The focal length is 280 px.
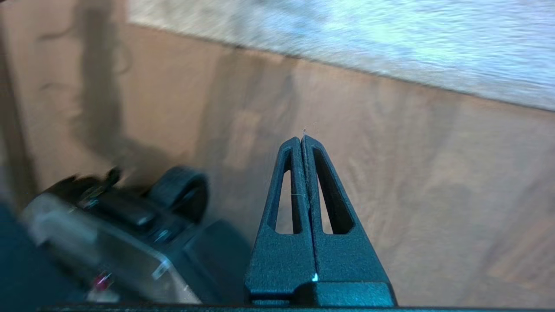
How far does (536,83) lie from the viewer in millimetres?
352

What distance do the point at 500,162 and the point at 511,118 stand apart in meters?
0.062

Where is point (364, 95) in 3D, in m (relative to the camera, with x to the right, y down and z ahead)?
(0.136, -0.100, 0.439)

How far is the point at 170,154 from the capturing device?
0.626 meters

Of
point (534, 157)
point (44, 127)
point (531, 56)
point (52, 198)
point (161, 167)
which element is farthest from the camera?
point (44, 127)

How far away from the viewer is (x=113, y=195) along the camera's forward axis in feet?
1.466

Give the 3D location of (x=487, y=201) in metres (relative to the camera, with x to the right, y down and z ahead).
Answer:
(0.314, 0.063, 0.416)

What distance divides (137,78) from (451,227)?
0.659 m

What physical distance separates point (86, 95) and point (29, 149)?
0.323 m

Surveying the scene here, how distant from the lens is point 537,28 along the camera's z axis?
0.336 metres

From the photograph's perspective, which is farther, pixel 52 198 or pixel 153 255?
pixel 52 198

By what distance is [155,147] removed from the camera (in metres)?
0.636

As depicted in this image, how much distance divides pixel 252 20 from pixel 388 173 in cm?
33.7

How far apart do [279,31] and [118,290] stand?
1.536ft

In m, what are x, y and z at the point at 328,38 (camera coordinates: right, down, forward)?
(0.077, -0.184, 0.425)

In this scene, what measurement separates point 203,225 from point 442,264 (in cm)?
48.3

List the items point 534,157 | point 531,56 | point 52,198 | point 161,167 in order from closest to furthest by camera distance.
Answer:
point 531,56 < point 534,157 < point 52,198 < point 161,167

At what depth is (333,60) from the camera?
1.423 ft

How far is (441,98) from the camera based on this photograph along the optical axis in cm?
40.1

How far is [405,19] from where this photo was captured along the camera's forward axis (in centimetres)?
38.2

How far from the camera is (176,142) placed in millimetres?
608

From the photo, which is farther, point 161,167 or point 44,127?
point 44,127

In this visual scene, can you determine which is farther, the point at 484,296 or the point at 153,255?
the point at 484,296
